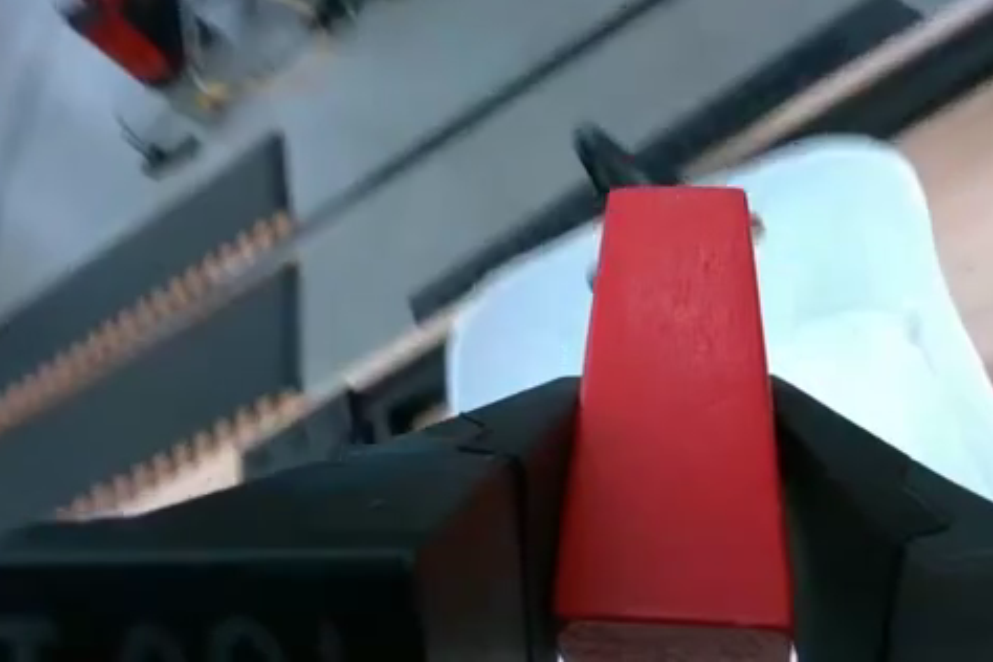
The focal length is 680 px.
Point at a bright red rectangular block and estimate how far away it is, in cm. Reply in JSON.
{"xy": [675, 411], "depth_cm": 9.3}
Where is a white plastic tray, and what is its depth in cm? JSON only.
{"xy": [908, 329], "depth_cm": 23.0}
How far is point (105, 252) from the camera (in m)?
2.357
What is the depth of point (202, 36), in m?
2.858
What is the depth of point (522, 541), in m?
0.067
